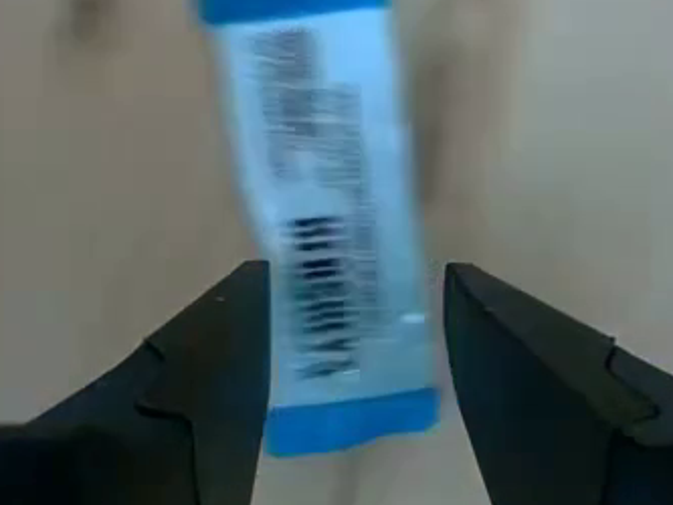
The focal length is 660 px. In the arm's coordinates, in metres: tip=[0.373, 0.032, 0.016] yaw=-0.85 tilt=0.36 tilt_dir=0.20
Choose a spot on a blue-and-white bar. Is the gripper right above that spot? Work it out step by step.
Blue-and-white bar: pixel (326, 190)
Spot straight below the gripper: (347, 279)
Gap right in the image ≈ -0.003 m
Gap up in the image ≈ 0.016 m
Image right, in the arm's axes = (cos(yaw), sin(yaw)) = (cos(-0.85), sin(-0.85)) = (0.660, -0.751)
Image up, in the arm's axes = (-sin(yaw), cos(yaw)) = (0.751, 0.660)
Move = gap right × image right + gap up × image up = -0.003 × (0.660, -0.751) + 0.016 × (0.751, 0.660) = (0.010, 0.013) m
New position = tip + move = (0.373, 0.032) + (0.010, 0.013) = (0.383, 0.045) m
Length of the move = √(0.010² + 0.013²) = 0.016 m
Lined up (within 0.02 m)? 0.016 < 0.02, so yes
